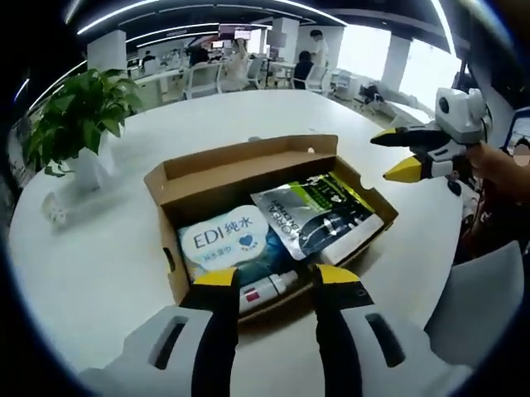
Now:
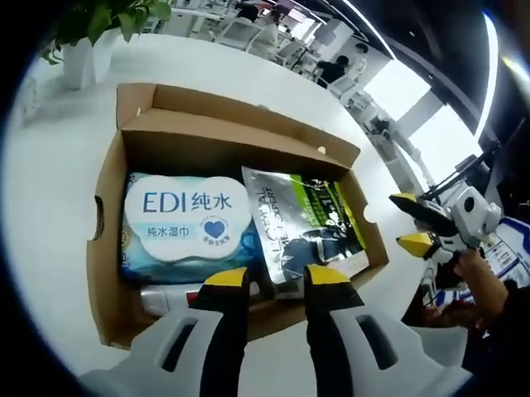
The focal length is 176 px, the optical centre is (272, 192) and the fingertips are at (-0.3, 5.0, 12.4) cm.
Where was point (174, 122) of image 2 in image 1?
[190, 185]
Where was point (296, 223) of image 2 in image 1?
[304, 215]
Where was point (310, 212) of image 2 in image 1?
[314, 204]
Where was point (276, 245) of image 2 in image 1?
[292, 235]
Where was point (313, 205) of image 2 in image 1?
[314, 197]
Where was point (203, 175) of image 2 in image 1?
[226, 211]
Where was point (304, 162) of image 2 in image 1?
[297, 169]
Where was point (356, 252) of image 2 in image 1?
[366, 218]
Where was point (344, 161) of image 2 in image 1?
[330, 151]
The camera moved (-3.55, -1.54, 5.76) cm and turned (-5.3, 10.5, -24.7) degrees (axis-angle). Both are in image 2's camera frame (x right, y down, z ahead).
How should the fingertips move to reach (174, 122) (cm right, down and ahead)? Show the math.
In image 1: (190, 185)
Lens distortion: too large to triangulate
Depth ≈ 15.2 cm
Right of the camera ≈ -10.2 cm
Down from the camera ≈ -7.2 cm
From the fingertips = (right, down, depth) - fingertips = (-10.2, -7.2, 15.2) - (-0.3, 5.0, 12.4) = (-9.9, -12.2, 2.8) cm
Between the fingers? no
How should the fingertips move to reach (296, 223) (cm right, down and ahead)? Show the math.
In image 1: (304, 215)
Lens distortion: small
Corrected for the turn = (304, 215) rotated by (5.3, -10.5, 24.7) degrees = (263, 203)
Parallax in x = 263 - 296 = -33 px
Pixels from centre = 263 - 272 = -9 px
Depth = (focal length * move right - pixels from centre * move ahead) / parallax = (176 * (-3.55) - (-9) * 5.76) / (-33) = (-624.8 - (-51.84)) / (-33) = -572.96 / (-33) = 17.4 cm
Right of the camera = (x - centre x) * depth / focal length = (296 - 272) * 17.4 / 176 = 2.4 cm
Down from the camera = (y - centre y) * depth / focal length = (223 - 192) * 17.4 / 176 = 3.1 cm
From the fingertips = (right, down, depth) - fingertips = (2.4, 3.1, 17.4) - (-0.3, 5.0, 12.4) = (2.7, -1.9, 5.0) cm
Between the fingers? no
